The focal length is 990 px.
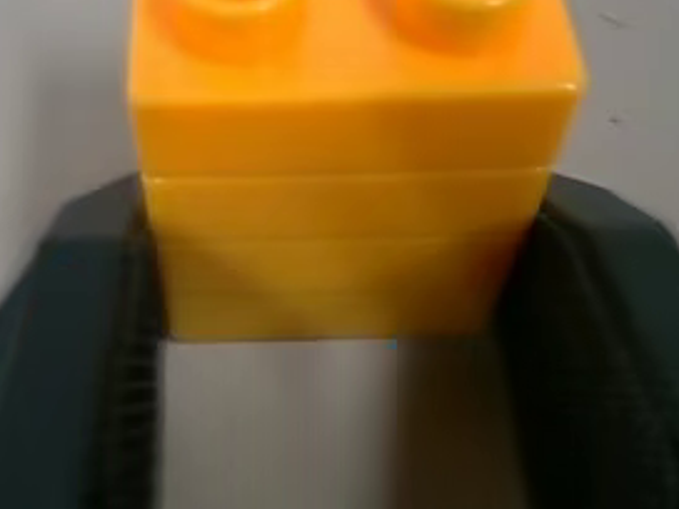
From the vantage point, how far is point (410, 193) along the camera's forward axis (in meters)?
0.08

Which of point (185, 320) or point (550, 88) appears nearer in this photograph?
point (550, 88)

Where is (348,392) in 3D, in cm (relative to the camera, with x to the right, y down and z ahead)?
(0.1, 1.3, 9.3)

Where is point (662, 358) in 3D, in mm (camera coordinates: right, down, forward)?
(22, 7, 69)

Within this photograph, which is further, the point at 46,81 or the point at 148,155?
the point at 46,81

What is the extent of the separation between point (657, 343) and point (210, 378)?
0.04 metres

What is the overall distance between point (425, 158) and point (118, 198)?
2.9 cm

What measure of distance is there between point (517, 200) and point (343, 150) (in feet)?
0.05

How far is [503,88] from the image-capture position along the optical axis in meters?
0.07

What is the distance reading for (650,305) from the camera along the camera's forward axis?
73mm

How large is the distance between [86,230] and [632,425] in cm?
4.5

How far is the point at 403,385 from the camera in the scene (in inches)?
3.69

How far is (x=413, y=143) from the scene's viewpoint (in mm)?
77

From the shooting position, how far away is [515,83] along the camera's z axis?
72 mm

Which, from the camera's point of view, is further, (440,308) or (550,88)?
(440,308)

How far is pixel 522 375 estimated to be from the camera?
9.2 cm

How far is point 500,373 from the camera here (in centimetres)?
9.4

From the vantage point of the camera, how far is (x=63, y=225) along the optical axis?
0.276 ft

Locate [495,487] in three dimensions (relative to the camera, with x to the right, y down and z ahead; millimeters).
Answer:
(14, 20, 90)

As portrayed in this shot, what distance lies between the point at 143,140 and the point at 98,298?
13mm
